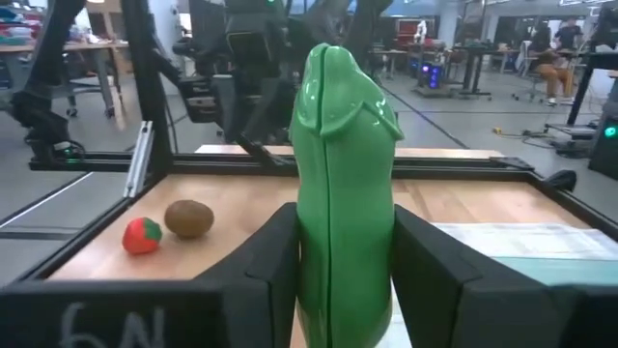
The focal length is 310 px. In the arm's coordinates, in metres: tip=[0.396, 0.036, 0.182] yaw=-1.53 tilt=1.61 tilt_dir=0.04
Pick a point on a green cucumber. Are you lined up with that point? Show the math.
Green cucumber: pixel (344, 184)
Where the gripper would land if it went straight down: (337, 224)
Error right in the picture ~ 0.000 m
Error up in the picture ~ -0.013 m (measured parallel to the ground, though from here the point appears above the landing spot)
Picture right, in the arm's axes = (cos(yaw), sin(yaw)) = (cos(-1.53), sin(-1.53)) = (0.041, -0.999)
Picture up, in the arm's axes = (-sin(yaw), cos(yaw)) = (0.999, 0.041)
Move = error right * picture right + error up * picture up = 0.000 * (0.041, -0.999) + (-0.013) * (0.999, 0.041) = (-0.013, -0.001) m
Goal = tip + move = (0.396, 0.036) + (-0.013, -0.001) = (0.383, 0.035) m
Distance to move = sqrt((-0.013)**2 + (-0.001)**2) = 0.013 m
Lined up (within 0.02 m)? 0.013 < 0.02, so yes
